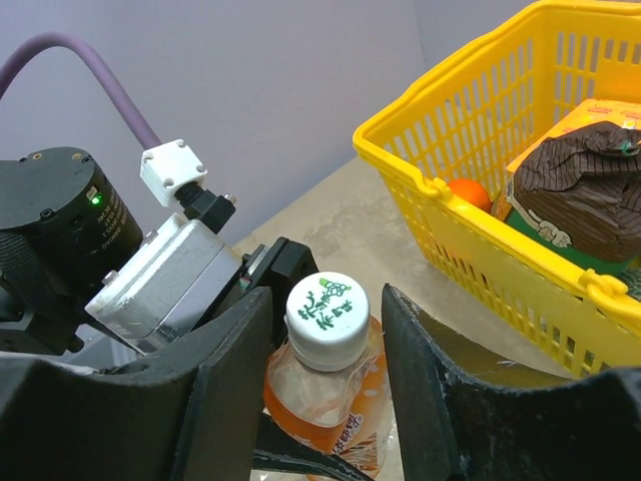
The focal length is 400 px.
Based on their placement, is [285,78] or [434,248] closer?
[434,248]

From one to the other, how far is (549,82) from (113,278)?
59.2cm

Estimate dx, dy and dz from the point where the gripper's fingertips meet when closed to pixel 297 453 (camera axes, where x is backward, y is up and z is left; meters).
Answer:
(-0.050, -0.087, 0.014)

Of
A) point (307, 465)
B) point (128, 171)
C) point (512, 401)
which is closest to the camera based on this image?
point (512, 401)

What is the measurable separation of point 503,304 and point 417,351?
0.393 metres

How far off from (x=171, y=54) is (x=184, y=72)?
31 mm

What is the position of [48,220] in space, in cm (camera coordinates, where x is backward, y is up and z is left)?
(-16.5, 1.1, 11.9)

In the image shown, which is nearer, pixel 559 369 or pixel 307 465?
pixel 307 465

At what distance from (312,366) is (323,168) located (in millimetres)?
722

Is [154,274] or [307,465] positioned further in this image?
[307,465]

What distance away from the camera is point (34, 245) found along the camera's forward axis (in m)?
0.169

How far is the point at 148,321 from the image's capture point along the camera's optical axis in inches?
4.74

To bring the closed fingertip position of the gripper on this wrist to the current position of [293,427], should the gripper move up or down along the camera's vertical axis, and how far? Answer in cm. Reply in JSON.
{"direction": "down", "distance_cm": 5.9}

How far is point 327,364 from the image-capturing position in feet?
0.466

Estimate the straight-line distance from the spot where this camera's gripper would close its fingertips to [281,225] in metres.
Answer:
0.630

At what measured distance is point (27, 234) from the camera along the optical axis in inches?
6.50

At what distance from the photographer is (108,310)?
0.404ft

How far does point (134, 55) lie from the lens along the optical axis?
568mm

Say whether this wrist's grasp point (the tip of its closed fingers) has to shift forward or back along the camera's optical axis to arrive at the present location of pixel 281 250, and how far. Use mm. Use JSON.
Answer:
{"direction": "forward", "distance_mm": 52}

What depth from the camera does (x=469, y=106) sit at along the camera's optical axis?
19.75 inches

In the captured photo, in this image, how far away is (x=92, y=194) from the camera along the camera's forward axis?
17.8cm

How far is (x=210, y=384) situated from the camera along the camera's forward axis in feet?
0.238

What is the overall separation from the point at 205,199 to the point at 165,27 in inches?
21.66

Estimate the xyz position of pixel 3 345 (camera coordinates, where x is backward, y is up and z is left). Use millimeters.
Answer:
(-235, -60, 197)

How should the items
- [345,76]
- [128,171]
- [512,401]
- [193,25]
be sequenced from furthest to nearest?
[345,76], [128,171], [193,25], [512,401]

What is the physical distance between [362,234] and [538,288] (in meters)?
0.368

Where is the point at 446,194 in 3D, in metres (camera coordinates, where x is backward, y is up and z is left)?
(-0.339, 0.045, -0.101)
